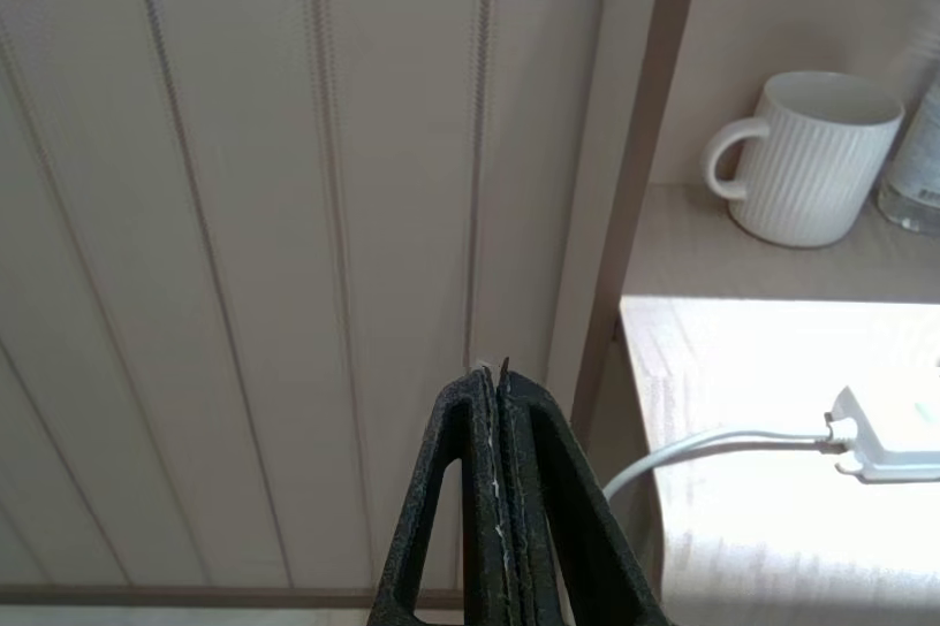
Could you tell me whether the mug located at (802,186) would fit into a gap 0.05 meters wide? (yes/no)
No
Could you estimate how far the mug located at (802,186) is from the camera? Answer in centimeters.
50.2
